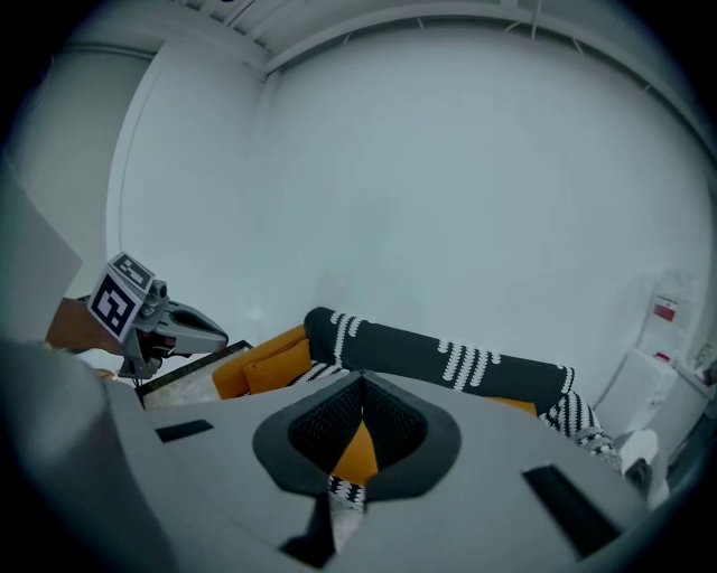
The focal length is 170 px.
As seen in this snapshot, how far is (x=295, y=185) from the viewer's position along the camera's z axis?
0.945 metres

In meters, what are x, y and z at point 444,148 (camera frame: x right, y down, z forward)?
(0.378, -0.632, 0.581)

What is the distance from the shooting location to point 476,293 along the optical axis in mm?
646

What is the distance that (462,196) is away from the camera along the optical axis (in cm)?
59.9

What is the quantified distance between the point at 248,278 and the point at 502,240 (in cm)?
169.3

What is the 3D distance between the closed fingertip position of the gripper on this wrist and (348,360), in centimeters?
84.8

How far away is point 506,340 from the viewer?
23.89 inches

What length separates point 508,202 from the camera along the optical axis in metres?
0.517

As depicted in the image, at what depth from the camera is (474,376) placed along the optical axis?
2.054ft

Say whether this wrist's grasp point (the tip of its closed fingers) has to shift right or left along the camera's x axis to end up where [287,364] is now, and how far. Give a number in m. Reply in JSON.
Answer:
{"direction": "left", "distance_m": 0.332}

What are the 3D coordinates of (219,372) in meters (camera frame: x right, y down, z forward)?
(-0.584, 0.345, 0.543)

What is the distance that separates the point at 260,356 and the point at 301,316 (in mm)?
426

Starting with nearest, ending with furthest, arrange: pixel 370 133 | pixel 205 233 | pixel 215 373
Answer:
pixel 215 373 < pixel 370 133 < pixel 205 233

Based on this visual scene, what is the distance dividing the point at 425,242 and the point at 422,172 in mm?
320

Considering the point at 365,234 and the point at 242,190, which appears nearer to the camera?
the point at 365,234

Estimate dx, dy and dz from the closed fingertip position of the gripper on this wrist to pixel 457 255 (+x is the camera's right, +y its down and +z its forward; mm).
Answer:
(425, -197, 550)

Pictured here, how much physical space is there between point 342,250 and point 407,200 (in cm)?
40.9

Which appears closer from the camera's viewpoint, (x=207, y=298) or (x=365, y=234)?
(x=365, y=234)

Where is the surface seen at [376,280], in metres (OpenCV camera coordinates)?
(0.087, -0.045, 0.841)

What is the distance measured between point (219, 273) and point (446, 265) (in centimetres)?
150.3

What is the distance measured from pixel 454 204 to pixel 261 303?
145.0 cm

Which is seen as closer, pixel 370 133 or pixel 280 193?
pixel 370 133

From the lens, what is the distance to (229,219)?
1042mm

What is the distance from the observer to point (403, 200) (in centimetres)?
71.0

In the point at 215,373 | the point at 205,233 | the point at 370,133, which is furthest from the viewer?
the point at 205,233

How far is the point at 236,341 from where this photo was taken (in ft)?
4.243

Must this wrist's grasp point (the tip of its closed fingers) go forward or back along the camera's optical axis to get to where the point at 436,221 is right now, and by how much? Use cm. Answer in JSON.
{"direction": "forward", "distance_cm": 56.2}
